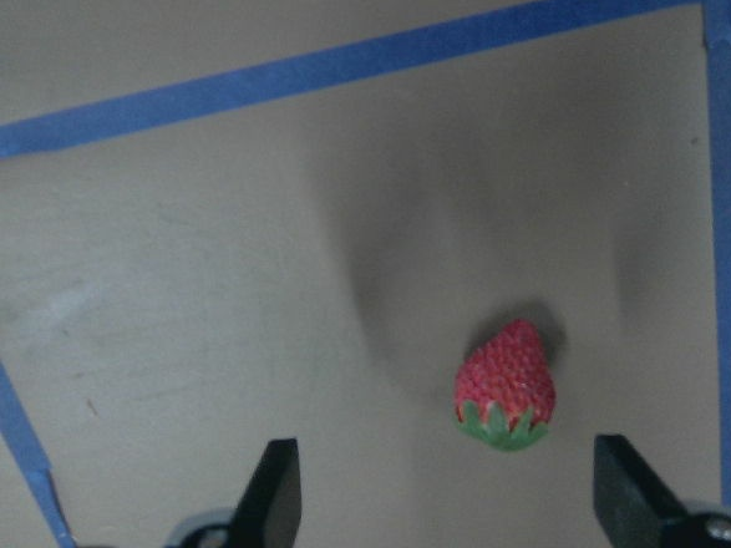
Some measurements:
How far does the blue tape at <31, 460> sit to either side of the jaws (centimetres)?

That's 13.4 cm left.

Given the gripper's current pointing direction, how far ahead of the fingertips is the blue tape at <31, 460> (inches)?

About 1.0 in.

